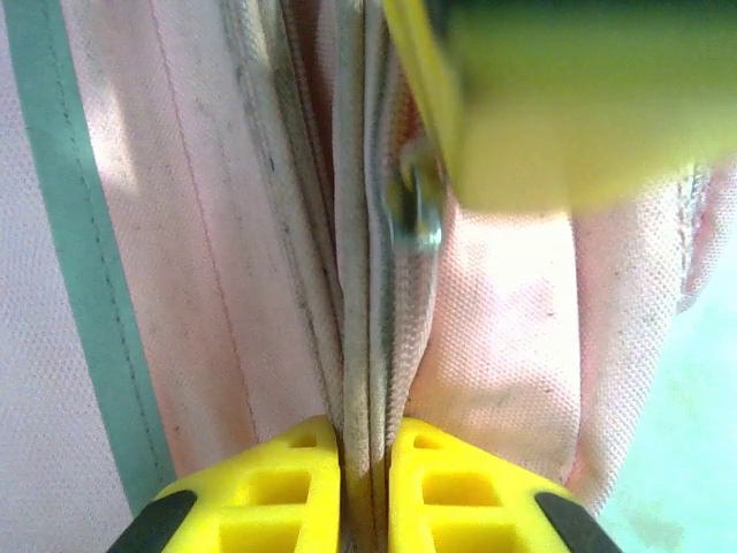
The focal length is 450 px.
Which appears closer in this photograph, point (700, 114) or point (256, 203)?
point (700, 114)

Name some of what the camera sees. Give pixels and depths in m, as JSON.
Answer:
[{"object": "slider", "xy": [415, 213], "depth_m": 0.068}]

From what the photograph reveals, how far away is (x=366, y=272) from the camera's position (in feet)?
0.242

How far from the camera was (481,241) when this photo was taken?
7.4 centimetres

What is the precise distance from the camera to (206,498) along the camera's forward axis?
63 millimetres

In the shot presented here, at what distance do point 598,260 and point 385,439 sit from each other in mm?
50

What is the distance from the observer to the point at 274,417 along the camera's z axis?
111mm

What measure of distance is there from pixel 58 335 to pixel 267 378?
5.4 cm

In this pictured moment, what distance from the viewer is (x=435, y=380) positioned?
81mm

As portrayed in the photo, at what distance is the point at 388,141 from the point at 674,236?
0.181 ft

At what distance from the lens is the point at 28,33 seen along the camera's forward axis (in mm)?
91

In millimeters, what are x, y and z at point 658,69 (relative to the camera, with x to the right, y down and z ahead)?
(19, -14, 29)

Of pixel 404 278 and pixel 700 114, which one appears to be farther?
pixel 404 278

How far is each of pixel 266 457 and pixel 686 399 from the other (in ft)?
0.449

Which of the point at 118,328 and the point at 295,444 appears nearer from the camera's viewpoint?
the point at 295,444

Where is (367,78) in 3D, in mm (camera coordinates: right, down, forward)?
(1, -30, 68)

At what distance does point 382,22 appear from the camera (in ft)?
0.211

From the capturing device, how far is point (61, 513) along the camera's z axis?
124mm
